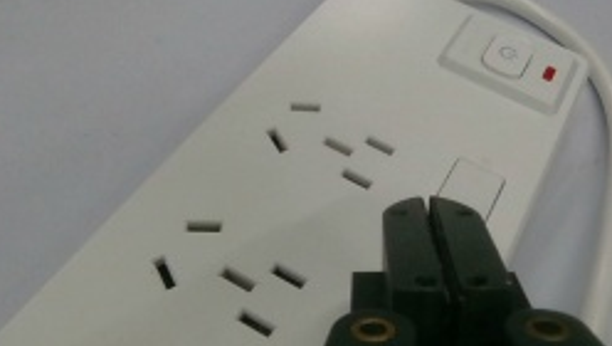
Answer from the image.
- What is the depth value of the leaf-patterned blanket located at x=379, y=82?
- I don't see the leaf-patterned blanket anywhere in the frame.
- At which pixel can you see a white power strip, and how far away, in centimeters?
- x=218, y=226, 12.9cm
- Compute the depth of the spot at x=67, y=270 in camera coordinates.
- Maybe 12.1cm.
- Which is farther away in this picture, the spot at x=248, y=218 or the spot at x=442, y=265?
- That's the spot at x=248, y=218.
